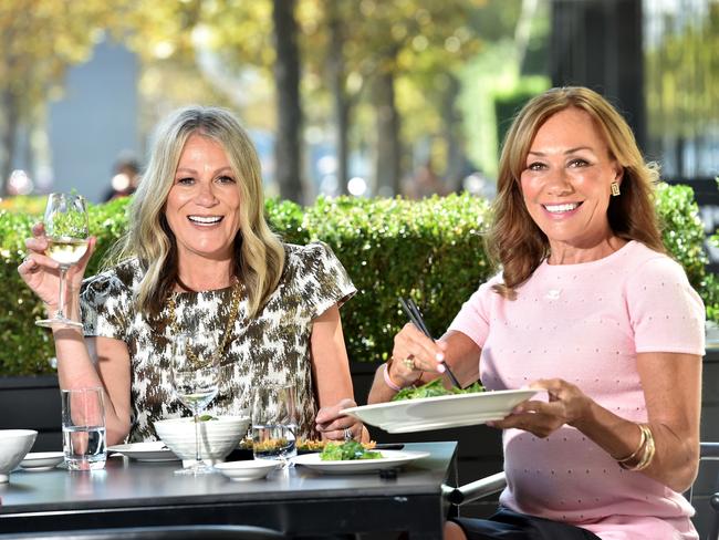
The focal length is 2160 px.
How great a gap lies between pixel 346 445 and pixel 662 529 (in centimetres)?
100

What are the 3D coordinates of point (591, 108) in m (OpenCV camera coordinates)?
(0.70, -0.48, 6.50)

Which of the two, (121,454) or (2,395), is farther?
(2,395)

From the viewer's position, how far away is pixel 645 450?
18.3ft

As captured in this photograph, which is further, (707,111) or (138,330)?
(707,111)

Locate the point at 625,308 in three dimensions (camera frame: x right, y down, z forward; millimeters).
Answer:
(760, 109, 6169)

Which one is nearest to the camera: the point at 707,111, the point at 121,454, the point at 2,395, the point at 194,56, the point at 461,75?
the point at 121,454

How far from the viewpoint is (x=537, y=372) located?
629 centimetres

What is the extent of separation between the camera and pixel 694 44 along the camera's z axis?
26.4 m

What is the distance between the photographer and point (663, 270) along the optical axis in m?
6.13

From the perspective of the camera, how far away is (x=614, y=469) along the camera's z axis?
603 cm

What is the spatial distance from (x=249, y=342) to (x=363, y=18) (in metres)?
34.5

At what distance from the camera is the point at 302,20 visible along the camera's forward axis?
41601 millimetres

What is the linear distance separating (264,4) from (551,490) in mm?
35521

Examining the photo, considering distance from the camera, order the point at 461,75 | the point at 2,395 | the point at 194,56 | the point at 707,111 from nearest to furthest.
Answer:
the point at 2,395 → the point at 707,111 → the point at 194,56 → the point at 461,75

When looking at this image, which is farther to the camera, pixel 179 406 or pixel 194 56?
pixel 194 56

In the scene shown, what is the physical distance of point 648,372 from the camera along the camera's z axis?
5854 mm

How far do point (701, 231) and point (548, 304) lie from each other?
3.92 metres

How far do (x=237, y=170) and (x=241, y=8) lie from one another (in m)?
33.9

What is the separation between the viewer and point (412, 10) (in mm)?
41674

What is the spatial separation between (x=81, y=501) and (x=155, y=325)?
2.34m

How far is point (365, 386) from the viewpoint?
31.1 ft

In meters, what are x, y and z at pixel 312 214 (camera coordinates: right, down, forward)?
(-0.22, -0.27, 10.27)
